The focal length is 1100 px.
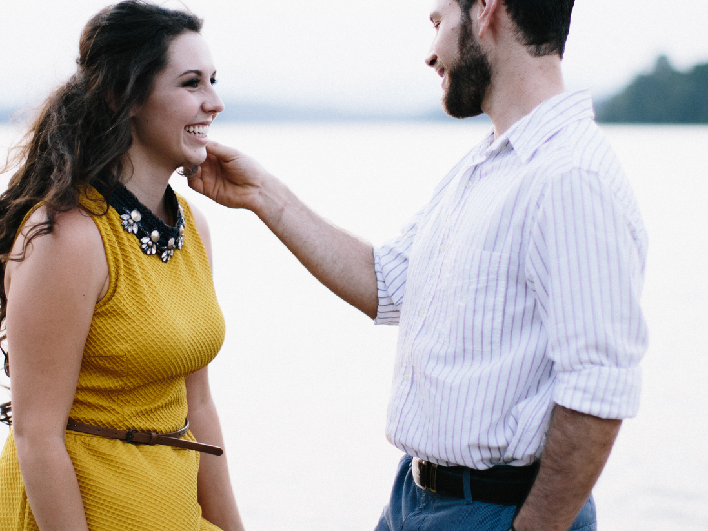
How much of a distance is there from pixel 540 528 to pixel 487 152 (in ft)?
3.00

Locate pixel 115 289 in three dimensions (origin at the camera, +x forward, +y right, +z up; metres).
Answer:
(2.49, -0.54, -0.05)

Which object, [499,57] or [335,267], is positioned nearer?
[499,57]

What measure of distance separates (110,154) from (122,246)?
24cm

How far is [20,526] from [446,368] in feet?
3.46

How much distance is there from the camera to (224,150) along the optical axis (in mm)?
3090

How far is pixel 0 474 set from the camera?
265 centimetres

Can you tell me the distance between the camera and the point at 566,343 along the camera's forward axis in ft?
7.80

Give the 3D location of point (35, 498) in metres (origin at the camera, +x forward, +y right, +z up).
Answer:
(2.43, -0.70, -0.51)

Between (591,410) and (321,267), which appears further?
(321,267)

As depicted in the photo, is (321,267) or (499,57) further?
(321,267)

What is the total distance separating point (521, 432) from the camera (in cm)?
253

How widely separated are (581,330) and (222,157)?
1.22 meters

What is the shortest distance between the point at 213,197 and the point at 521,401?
1158mm

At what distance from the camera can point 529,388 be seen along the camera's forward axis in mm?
2542

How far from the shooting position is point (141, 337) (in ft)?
8.27

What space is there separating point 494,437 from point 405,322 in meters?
0.46

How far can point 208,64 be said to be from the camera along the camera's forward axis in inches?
110

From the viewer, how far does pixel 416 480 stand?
9.10 feet

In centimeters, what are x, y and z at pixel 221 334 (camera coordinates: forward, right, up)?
(285, -34, -18)

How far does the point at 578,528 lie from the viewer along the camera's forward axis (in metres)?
2.69
